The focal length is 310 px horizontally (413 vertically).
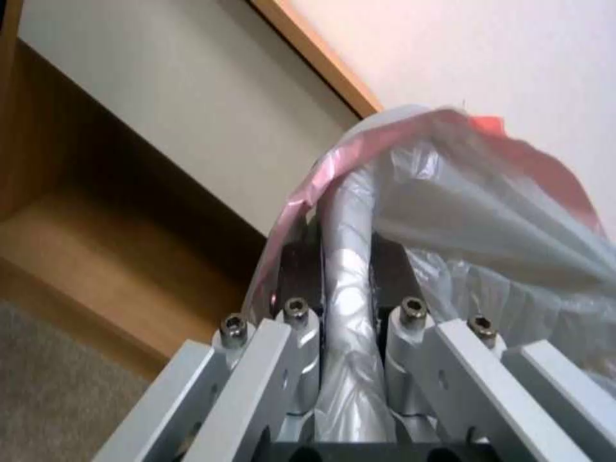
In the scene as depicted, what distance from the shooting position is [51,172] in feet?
1.458

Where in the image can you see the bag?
(462,219)

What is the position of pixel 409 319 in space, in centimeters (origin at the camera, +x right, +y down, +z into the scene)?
(2.9, 1.9, 9.2)

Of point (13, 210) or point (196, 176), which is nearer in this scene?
point (196, 176)

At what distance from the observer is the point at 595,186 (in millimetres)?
710

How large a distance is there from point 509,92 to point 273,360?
73.4 centimetres

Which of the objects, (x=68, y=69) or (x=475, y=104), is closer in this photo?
(x=68, y=69)

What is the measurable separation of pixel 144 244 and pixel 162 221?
61mm

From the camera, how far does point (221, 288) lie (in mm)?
577

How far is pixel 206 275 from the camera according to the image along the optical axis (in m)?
0.573

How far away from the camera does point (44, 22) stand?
0.924ft

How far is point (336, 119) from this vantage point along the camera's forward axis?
31.3 centimetres

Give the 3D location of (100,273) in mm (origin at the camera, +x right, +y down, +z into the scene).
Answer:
(-298, 45, 442)

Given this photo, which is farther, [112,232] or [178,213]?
[178,213]

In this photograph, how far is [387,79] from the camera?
0.618m

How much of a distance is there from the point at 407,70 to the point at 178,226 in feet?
1.637

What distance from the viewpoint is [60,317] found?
417 mm

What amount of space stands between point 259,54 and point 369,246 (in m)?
0.224
